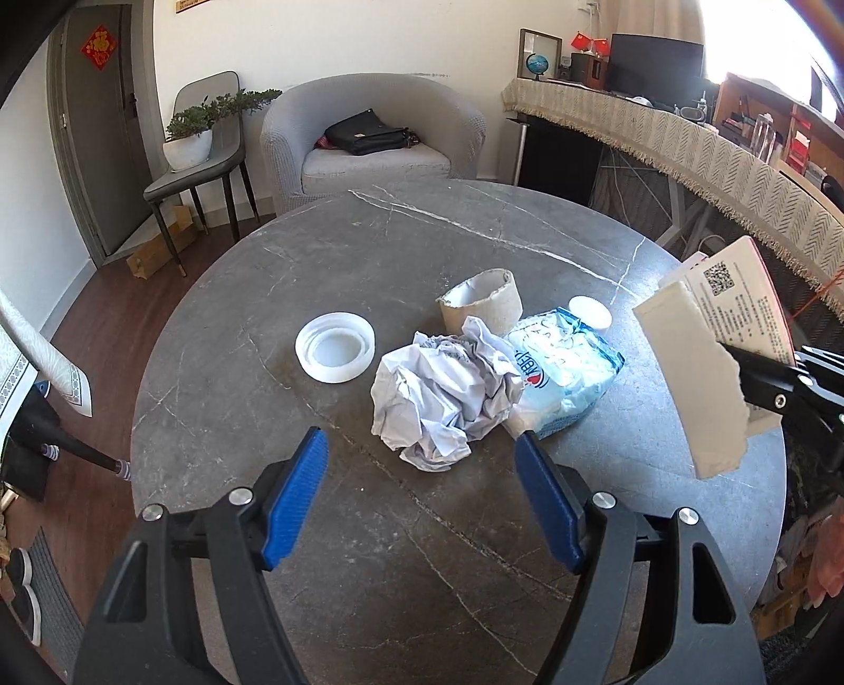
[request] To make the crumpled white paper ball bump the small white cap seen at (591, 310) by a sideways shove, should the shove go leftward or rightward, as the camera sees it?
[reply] rightward
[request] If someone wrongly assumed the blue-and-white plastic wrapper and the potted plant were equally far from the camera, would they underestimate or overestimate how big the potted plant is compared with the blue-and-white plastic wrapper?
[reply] underestimate
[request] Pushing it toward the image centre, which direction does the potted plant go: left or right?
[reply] right
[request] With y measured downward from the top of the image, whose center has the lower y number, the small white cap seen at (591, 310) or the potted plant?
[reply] the potted plant
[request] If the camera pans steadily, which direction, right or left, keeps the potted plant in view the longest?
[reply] left
